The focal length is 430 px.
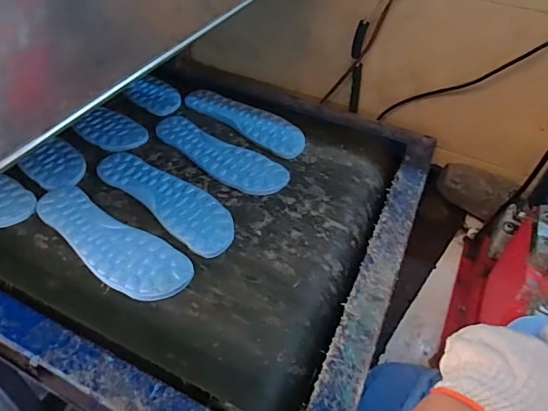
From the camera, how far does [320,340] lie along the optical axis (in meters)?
0.513

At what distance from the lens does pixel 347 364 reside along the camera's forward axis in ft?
1.553

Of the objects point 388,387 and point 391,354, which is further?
point 391,354

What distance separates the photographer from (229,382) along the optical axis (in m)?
0.459

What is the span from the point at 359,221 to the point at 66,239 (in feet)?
1.320

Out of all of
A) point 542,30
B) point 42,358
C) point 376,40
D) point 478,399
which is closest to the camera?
point 478,399

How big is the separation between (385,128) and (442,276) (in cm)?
26.6

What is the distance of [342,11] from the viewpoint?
681 millimetres

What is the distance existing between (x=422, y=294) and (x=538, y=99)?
1.142 feet

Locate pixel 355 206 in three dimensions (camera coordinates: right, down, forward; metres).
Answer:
(0.120, 0.000, 0.647)

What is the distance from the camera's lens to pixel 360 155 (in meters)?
0.728

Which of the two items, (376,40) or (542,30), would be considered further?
(376,40)

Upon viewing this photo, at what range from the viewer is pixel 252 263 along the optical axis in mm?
561

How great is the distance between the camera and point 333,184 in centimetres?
66.7

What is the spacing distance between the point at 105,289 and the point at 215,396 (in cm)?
18.3

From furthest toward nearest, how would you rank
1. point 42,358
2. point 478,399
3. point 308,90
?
point 308,90 → point 42,358 → point 478,399

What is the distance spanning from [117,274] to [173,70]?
47.7cm

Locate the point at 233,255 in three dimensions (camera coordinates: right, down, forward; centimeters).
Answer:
(-5.3, 6.4, 56.8)

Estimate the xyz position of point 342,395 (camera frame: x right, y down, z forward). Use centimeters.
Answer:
(6.8, 18.8, 45.1)

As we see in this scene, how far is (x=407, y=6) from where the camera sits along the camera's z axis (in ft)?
2.111

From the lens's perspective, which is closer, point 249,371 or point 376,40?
point 249,371

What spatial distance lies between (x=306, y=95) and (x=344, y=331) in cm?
47.7

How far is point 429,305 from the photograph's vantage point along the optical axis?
650mm
